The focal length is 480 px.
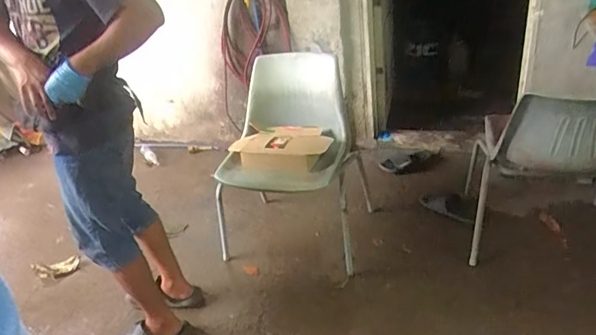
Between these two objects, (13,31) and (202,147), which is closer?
(13,31)

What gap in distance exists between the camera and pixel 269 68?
197.4cm

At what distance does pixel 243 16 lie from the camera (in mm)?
2358

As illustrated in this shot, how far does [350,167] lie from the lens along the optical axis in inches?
79.68

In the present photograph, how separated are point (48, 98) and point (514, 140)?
1351mm

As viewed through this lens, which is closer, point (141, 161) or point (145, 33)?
point (145, 33)

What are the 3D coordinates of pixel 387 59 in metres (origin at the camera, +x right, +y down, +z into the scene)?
(0.483, -0.582, 2.598)

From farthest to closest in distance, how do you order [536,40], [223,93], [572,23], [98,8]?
[223,93] > [536,40] > [572,23] > [98,8]

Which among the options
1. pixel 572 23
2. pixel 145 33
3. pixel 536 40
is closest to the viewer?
pixel 145 33

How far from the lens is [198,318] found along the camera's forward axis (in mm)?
1743

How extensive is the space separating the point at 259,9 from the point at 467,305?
5.249 ft

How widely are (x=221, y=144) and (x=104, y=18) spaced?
154.4 cm

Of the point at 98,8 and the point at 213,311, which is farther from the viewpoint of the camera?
the point at 213,311

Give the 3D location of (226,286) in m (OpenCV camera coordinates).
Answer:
(-0.289, 0.478, 1.934)

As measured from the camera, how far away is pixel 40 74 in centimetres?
120.2

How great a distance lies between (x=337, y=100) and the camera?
190.4cm

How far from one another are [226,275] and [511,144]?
119.1 centimetres

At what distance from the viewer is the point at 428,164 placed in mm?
2334

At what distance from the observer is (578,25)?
65.57 inches

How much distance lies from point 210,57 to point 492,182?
156.5cm

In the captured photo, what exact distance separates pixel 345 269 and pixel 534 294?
0.685 metres

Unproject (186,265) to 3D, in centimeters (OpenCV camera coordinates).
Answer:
(-48.8, 43.3, 211.2)

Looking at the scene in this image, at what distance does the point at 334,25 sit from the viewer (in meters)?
2.070
